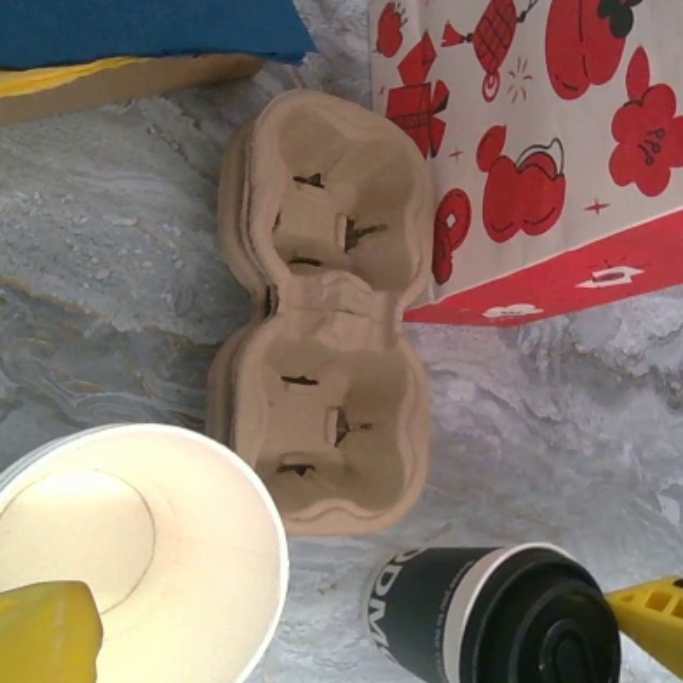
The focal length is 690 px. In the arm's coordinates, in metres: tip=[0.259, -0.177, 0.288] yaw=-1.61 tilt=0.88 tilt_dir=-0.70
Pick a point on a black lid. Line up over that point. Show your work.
Black lid: at (544, 680)
Spot straight below the gripper: (95, 538)
Error right in the image ~ 0.165 m
Error up in the image ~ -0.060 m
Image right, in the arm's axes = (cos(yaw), sin(yaw)) = (cos(-1.61), sin(-1.61)) = (-0.039, -0.999)
Image up, in the arm's axes = (-sin(yaw), cos(yaw)) = (0.999, -0.039)
Move = error right * image right + error up * image up = 0.165 * (-0.039, -0.999) + (-0.060) * (0.999, -0.039) = (-0.066, -0.162) m
Goal = tip + move = (0.259, -0.177) + (-0.066, -0.162) = (0.193, -0.339) m
Length of the move = sqrt((-0.066)**2 + (-0.162)**2) = 0.175 m
Already lined up (within 0.02 m)? 0.175 >= 0.02, so no
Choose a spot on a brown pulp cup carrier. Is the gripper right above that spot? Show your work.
Brown pulp cup carrier: at (319, 389)
Spot straight below the gripper: (95, 538)
Error right in the image ~ 0.106 m
Error up in the image ~ 0.074 m
Image right, in the arm's axes = (cos(yaw), sin(yaw)) = (cos(-1.61), sin(-1.61)) = (-0.039, -0.999)
Image up, in the arm's axes = (-sin(yaw), cos(yaw)) = (0.999, -0.039)
Move = error right * image right + error up * image up = 0.106 * (-0.039, -0.999) + 0.074 * (0.999, -0.039) = (0.070, -0.109) m
Goal = tip + move = (0.259, -0.177) + (0.070, -0.109) = (0.329, -0.286) m
Length of the move = sqrt(0.070**2 + (-0.109)**2) = 0.130 m
Lined up (within 0.02 m)? 0.130 >= 0.02, so no
